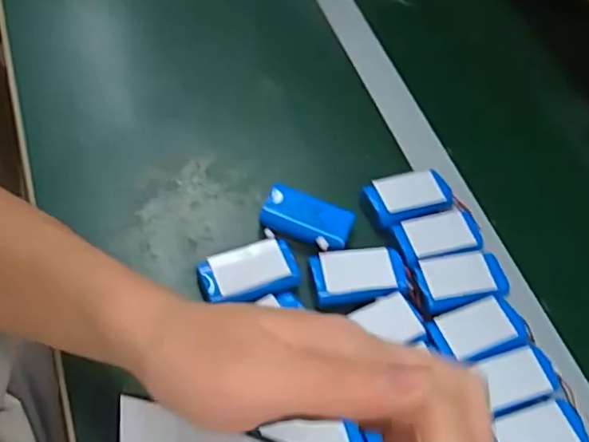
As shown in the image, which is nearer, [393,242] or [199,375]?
[199,375]

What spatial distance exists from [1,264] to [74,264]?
0.161ft

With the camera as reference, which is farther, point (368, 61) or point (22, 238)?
point (368, 61)

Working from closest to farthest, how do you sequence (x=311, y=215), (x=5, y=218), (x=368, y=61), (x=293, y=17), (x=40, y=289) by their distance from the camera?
(x=40, y=289) < (x=5, y=218) < (x=311, y=215) < (x=368, y=61) < (x=293, y=17)

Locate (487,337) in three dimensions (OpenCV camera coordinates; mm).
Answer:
(131, 80, 403)

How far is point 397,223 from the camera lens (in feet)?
1.455

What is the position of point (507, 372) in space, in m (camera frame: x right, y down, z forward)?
(0.140, 0.099, 0.389)

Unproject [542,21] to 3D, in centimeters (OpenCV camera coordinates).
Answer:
(28.9, -23.3, 69.1)

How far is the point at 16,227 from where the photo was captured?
1.052 feet

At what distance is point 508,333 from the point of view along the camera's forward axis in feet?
1.325

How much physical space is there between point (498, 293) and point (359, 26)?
1.001 ft

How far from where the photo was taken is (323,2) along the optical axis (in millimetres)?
617

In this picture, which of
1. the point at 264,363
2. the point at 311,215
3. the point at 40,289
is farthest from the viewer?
the point at 311,215

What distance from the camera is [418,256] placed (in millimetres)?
429

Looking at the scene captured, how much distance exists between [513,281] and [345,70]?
0.273 m

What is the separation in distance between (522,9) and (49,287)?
635mm

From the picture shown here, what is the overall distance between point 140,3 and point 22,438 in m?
0.476

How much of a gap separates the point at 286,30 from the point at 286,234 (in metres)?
0.297

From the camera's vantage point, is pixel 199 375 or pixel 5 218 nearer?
pixel 199 375

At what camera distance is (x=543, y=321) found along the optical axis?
428mm

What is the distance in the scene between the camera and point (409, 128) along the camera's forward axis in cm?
53.0

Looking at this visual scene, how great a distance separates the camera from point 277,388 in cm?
19.4

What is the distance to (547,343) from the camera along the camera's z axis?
41.9 centimetres
